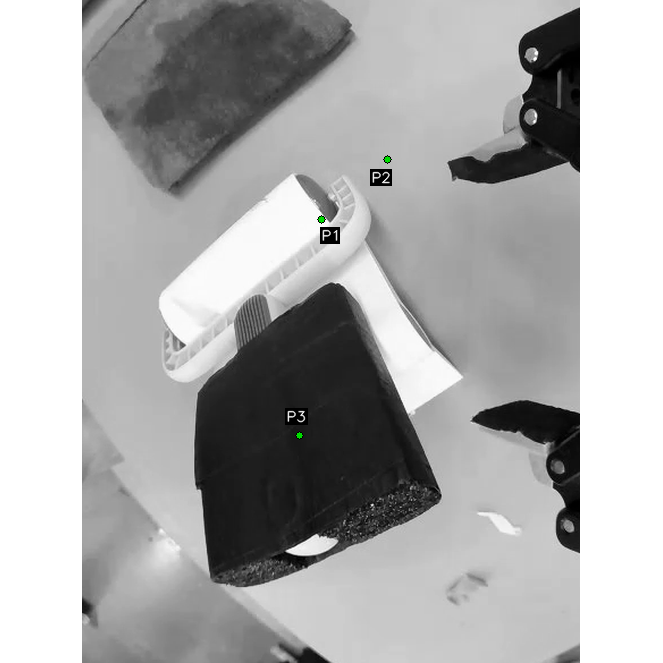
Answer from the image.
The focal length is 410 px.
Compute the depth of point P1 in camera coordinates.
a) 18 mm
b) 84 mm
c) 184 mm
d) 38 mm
c
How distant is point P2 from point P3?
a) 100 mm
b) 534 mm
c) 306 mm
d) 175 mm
d
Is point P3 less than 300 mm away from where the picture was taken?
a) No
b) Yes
b
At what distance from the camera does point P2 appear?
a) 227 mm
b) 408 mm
a
